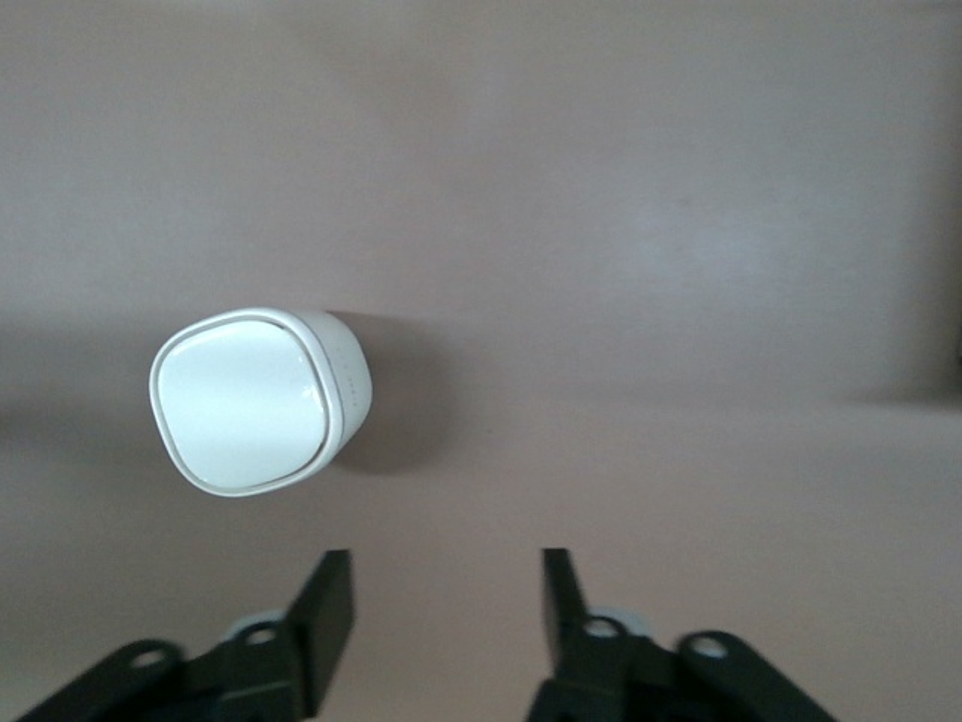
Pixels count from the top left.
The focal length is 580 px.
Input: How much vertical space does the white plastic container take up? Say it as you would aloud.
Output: Thirteen centimetres.
